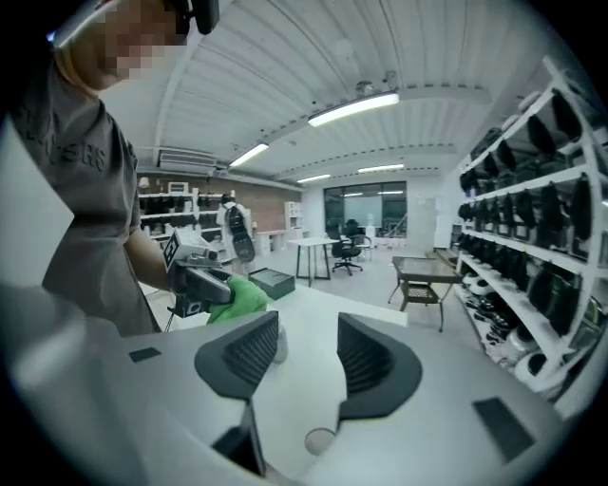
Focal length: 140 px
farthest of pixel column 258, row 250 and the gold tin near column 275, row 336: not visible
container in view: yes
